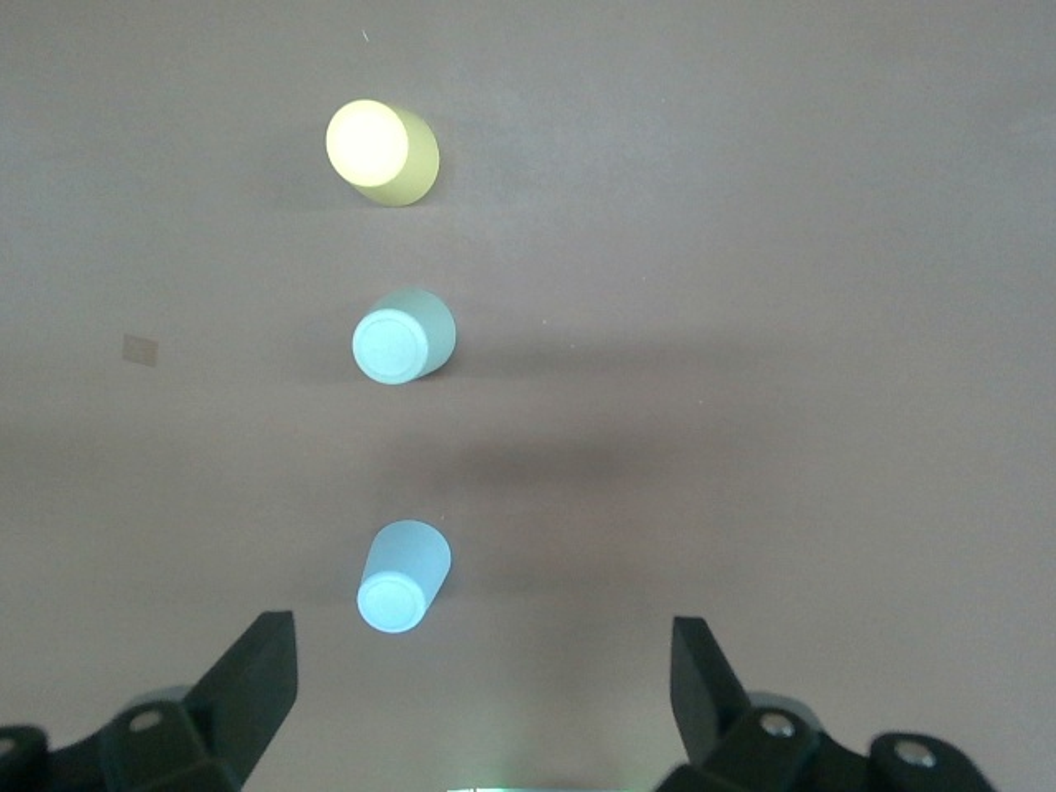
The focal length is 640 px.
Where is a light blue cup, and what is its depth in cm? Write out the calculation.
Pixel: (408, 560)
Edges: (374, 628), (427, 523)
Span in the image = √((427 - 374)² + (628 - 523)²) = 118 px
Real span ≈ 10.2 cm
Distance from the camera = focal length × real span / span in the image = 640 × 10.2 / 118 = 55.3 cm
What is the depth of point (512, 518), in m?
0.588
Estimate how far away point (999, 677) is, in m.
0.623
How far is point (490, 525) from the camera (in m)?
0.590
